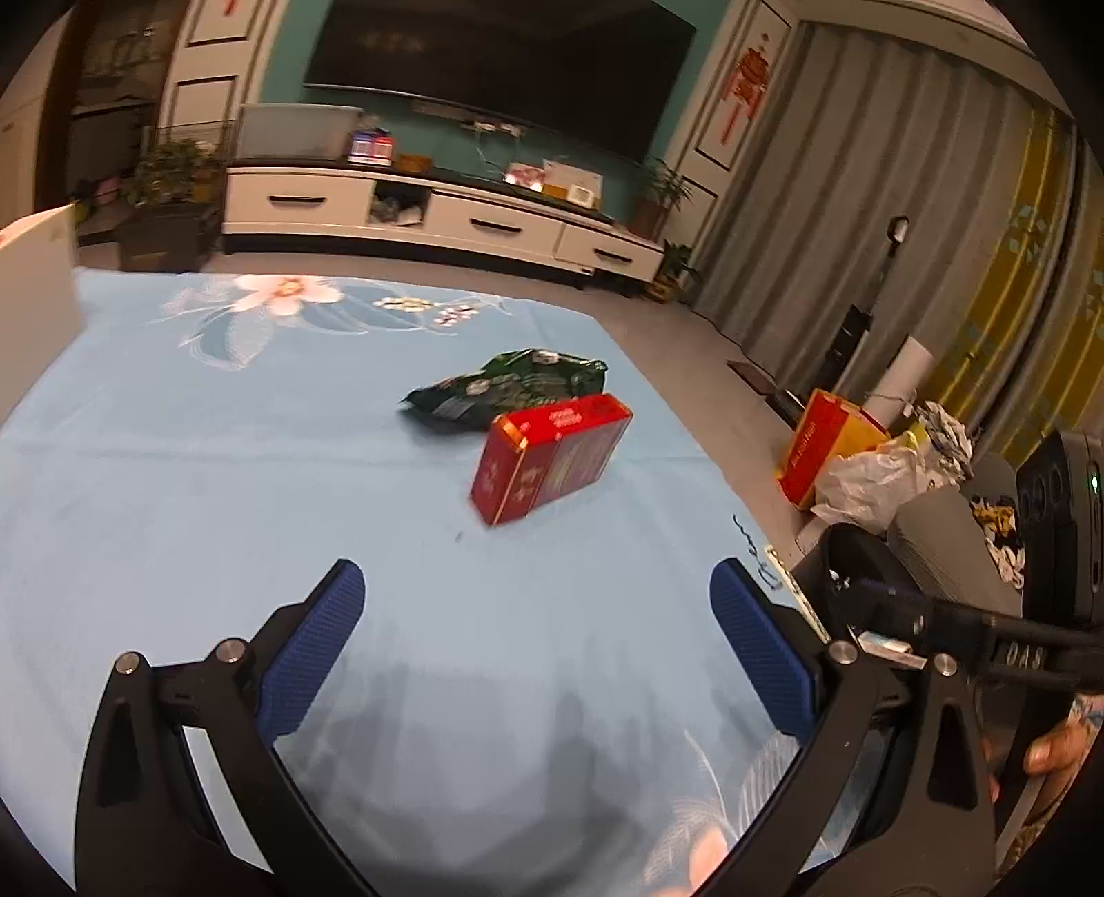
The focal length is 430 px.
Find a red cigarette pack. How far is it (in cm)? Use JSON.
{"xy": [542, 452], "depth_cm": 20.1}
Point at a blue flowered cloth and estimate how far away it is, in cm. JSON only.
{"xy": [538, 708], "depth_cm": 15.2}
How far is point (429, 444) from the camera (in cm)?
24.9
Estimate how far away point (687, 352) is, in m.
1.856
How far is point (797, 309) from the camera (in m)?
1.882
